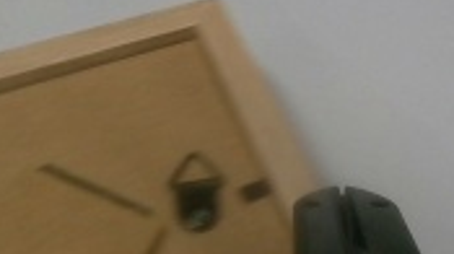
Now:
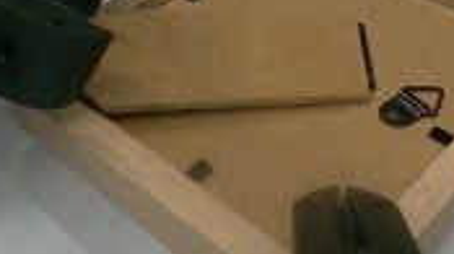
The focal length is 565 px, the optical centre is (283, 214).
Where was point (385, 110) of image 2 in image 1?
moved
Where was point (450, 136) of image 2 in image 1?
moved
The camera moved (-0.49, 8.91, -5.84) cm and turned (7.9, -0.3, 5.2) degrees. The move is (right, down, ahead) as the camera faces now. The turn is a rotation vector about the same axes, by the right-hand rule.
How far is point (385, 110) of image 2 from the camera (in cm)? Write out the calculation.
Same point in image 1: it moved, so can't triangulate
Depth by eye ≈ 14.5 cm
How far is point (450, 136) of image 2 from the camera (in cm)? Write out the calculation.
Same point in image 1: it moved, so can't triangulate
Depth by eye ≈ 13.9 cm
